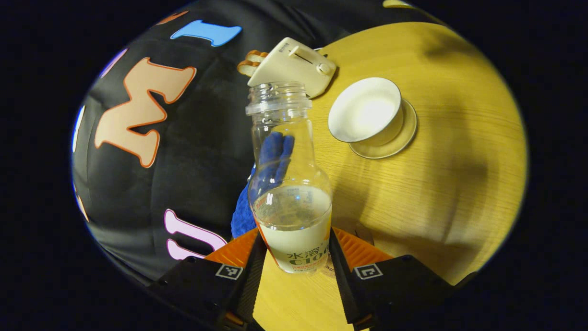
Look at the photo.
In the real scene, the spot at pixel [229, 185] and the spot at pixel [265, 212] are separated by 43 cm, point to point.
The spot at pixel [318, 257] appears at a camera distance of 11 cm.
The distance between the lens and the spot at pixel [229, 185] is 47 cm.
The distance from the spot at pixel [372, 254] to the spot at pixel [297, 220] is 6 cm.
